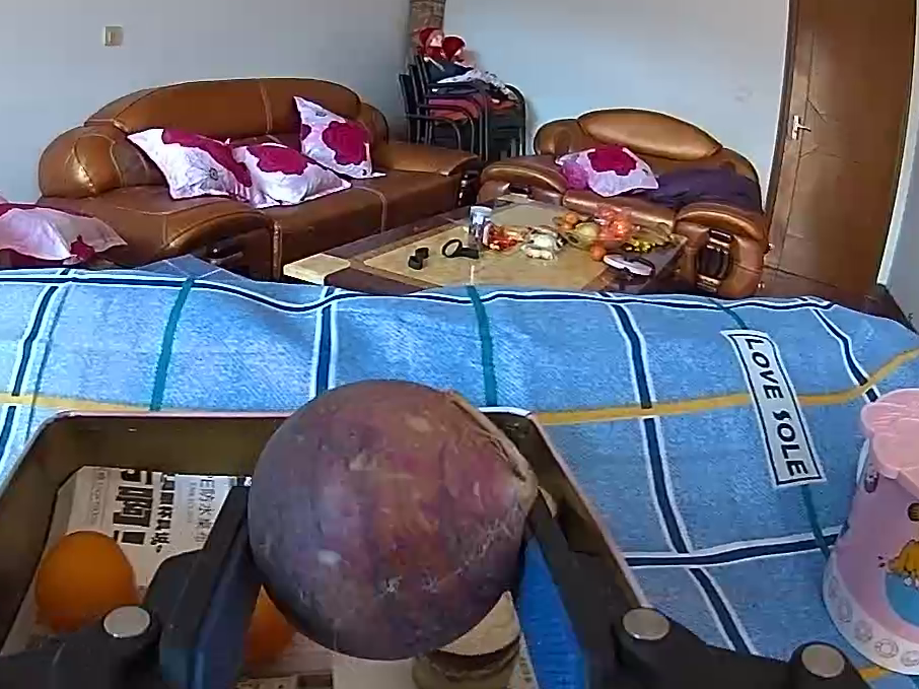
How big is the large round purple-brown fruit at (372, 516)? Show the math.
True span ≈ 4.6 cm
Endpoints: (250, 486), (519, 553)
Apparent span = √((519 − 250)² + (553 − 486)²) = 277 px
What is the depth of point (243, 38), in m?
2.927
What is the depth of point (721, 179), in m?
2.930
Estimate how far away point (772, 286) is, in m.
3.206
